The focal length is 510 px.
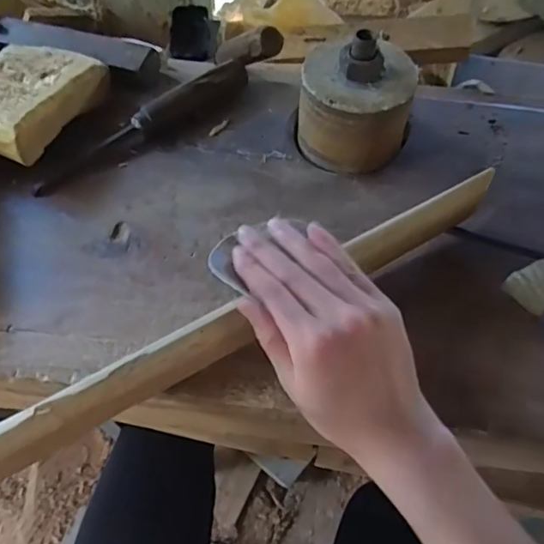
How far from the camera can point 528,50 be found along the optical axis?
59.68 inches

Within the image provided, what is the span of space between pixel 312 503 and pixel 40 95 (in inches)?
35.20

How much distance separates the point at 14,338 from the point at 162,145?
22.2cm

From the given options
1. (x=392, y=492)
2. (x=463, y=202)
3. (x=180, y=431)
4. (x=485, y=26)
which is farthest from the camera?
(x=485, y=26)

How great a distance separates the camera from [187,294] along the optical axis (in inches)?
16.21

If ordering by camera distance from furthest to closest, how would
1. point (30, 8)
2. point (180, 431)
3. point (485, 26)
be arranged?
1. point (485, 26)
2. point (30, 8)
3. point (180, 431)

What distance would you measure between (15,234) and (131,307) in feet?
0.433

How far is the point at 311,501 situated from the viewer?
102.8cm

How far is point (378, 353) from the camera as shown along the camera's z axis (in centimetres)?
30.3

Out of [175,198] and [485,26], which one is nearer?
[175,198]

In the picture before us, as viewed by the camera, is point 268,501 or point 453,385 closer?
point 453,385

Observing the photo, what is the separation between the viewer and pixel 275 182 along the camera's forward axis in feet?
1.544

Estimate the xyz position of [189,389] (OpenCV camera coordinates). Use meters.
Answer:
(-0.061, 0.087, 0.376)

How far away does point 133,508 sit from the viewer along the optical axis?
0.559 metres

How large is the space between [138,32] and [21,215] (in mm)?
479

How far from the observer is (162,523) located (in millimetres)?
559

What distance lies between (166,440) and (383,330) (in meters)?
0.387

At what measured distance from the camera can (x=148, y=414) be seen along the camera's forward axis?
1.464 feet

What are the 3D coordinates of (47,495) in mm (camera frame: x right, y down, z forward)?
(-453, 451, 1023)

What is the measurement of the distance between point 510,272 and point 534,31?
1.476 meters

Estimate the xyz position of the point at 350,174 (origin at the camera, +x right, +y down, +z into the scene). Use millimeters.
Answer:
(75, -93, 483)

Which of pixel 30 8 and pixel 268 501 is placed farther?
pixel 268 501

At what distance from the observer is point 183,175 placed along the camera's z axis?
0.474m
